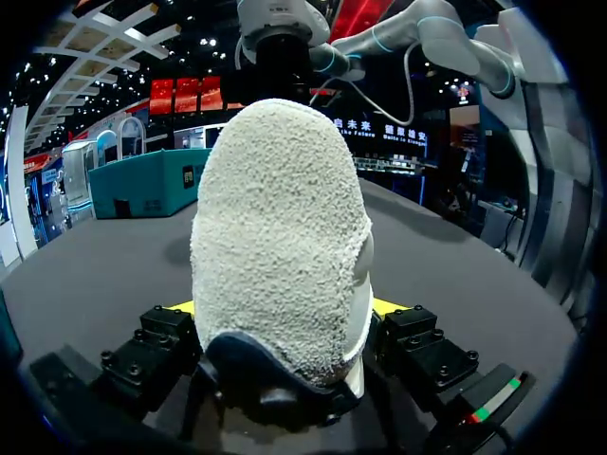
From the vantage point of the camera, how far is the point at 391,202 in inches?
19.35

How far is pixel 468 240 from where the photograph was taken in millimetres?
260

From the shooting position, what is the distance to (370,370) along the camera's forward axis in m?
0.090

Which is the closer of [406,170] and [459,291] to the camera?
[459,291]

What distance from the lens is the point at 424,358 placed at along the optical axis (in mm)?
44

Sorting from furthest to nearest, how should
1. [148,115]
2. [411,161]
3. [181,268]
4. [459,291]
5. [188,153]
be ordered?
[148,115]
[411,161]
[188,153]
[181,268]
[459,291]

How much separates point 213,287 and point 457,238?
375 millimetres

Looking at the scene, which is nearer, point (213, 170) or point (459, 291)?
point (213, 170)

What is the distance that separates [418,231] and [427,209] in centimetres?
18.9

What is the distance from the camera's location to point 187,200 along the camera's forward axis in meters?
0.438

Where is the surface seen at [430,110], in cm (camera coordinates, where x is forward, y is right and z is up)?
(223.1, 208.5, 182.8)

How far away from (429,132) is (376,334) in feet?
10.956

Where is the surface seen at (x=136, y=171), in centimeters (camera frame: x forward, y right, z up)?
(31.8, -34.7, 12.1)

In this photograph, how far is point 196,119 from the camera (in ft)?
12.682

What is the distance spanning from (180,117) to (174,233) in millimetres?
5112

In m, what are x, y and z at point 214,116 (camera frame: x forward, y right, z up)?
(3.928, -1.936, 2.614)

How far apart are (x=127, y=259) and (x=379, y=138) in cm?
268.3

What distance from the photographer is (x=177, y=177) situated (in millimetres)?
387

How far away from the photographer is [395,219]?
357 millimetres

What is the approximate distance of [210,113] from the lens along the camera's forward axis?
3876 millimetres

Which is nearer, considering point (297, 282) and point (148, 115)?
point (297, 282)

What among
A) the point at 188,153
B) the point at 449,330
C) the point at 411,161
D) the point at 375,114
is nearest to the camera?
the point at 449,330

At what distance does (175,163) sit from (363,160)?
236.2cm
